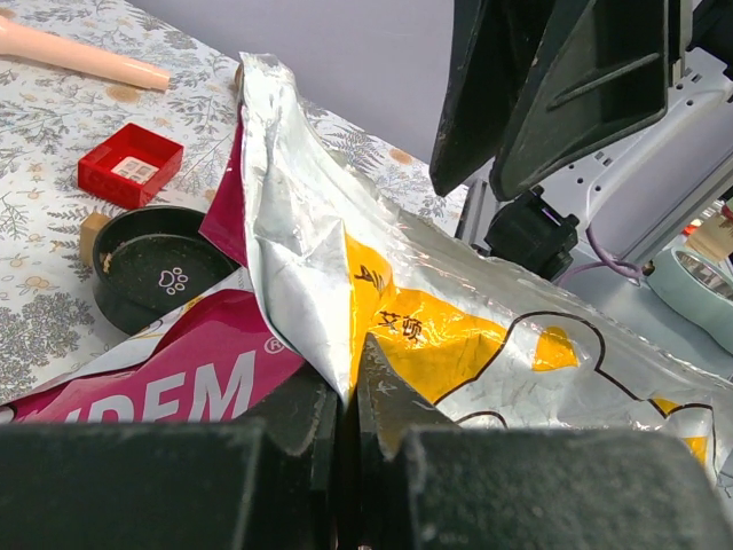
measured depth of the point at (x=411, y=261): 17.3 centimeters.
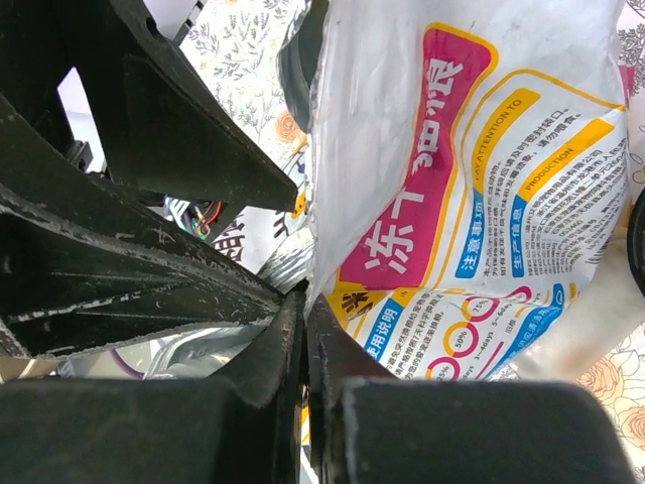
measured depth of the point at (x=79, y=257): 11.6 centimeters.
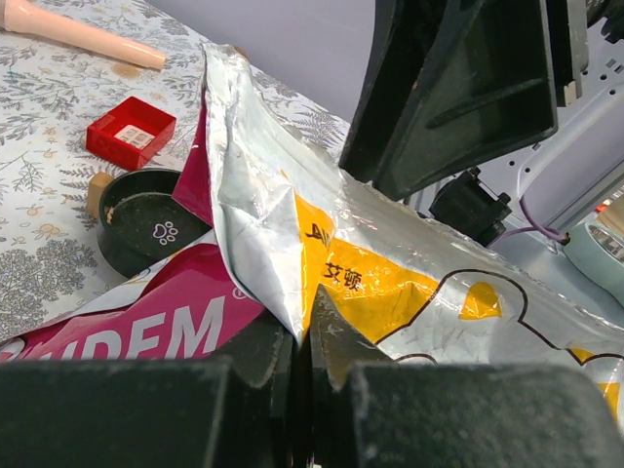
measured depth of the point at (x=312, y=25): 77.6 centimeters.
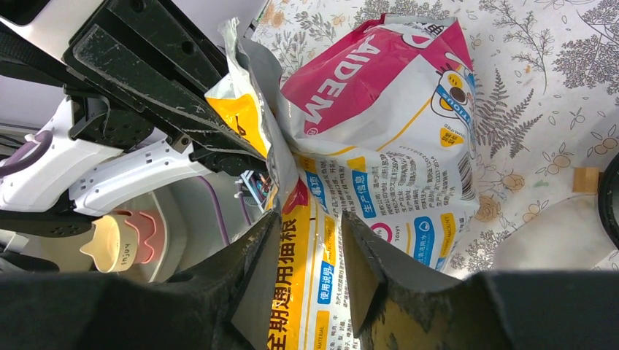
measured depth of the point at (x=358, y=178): 18.6 centimeters.
